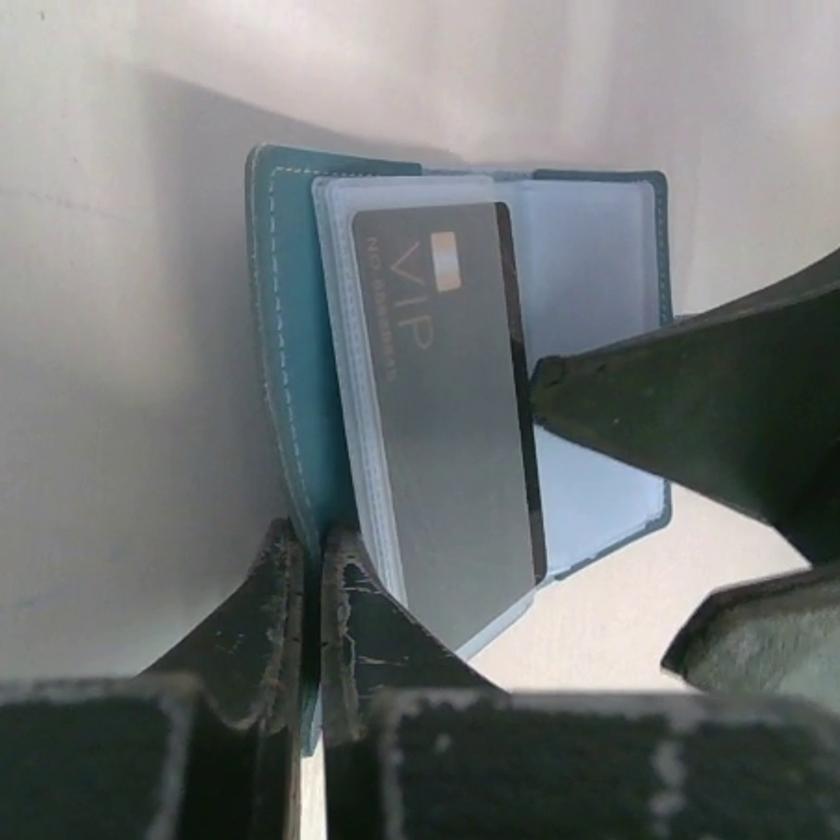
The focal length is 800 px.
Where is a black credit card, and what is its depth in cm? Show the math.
Location: (436, 254)
Edge pixels: (429, 208), (479, 602)
Apparent size = sqrt((479 - 429)^2 + (602 - 208)^2) = 397 px
Physical size: about 7.7 cm
Depth = focal length * physical size / apparent size = 800 * 7.7 / 397 = 15.5 cm
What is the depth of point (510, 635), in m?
0.199
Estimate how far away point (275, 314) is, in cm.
12.1
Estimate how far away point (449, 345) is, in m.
0.149
